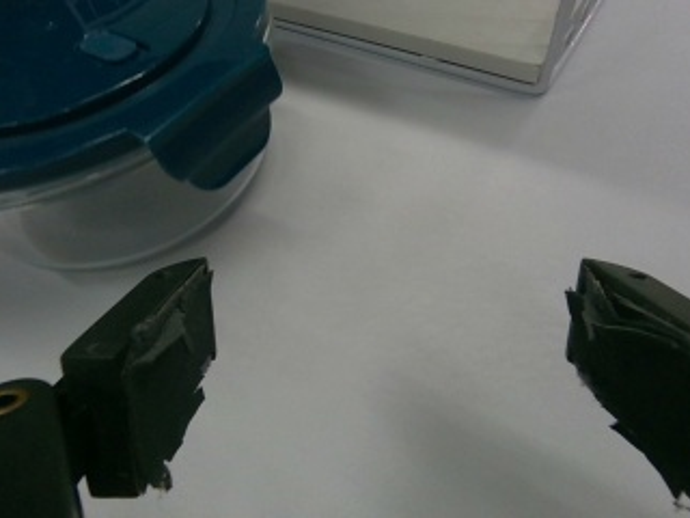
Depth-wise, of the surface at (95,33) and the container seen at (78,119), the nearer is the container seen at (78,119).
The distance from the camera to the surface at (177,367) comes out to 0.079 m.
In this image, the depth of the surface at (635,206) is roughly 0.182 m.
